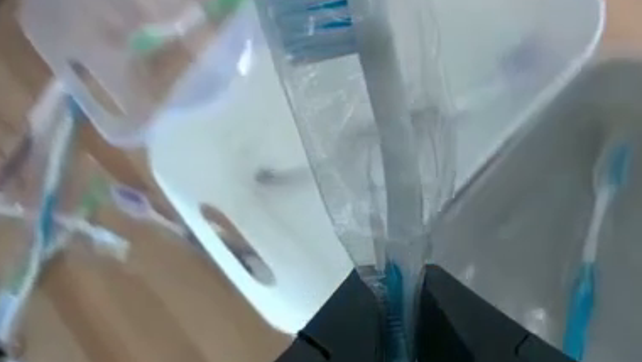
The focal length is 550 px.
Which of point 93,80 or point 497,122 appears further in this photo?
point 93,80

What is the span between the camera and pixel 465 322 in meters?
0.08

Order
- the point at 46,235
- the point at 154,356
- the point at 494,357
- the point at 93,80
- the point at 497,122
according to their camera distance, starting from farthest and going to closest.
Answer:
the point at 46,235 > the point at 154,356 > the point at 93,80 > the point at 497,122 > the point at 494,357

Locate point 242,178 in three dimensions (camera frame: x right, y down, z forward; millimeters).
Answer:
(-47, -1, 340)

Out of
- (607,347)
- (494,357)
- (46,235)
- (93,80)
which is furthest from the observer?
(46,235)

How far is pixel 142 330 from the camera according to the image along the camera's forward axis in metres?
0.38

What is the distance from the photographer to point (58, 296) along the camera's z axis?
0.42 m

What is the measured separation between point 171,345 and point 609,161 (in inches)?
11.28

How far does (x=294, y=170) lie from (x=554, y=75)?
155mm

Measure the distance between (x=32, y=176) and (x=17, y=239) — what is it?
49 mm

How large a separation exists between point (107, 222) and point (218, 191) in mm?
132

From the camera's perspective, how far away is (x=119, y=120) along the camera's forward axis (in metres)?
0.31

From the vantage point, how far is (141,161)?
394 millimetres

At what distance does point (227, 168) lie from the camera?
328 mm

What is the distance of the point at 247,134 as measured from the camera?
0.33 m

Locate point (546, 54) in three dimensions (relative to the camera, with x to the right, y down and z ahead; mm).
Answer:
(116, -65, 279)

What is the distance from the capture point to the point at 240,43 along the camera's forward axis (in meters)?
0.30

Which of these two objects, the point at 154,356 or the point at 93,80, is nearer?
the point at 93,80

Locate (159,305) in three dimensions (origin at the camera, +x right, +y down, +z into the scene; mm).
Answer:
(-108, 84, 375)

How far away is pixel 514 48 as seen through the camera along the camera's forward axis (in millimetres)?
287

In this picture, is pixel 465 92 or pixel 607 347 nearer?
pixel 607 347

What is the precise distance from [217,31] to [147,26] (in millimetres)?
63

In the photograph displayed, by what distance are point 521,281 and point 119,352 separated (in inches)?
10.81
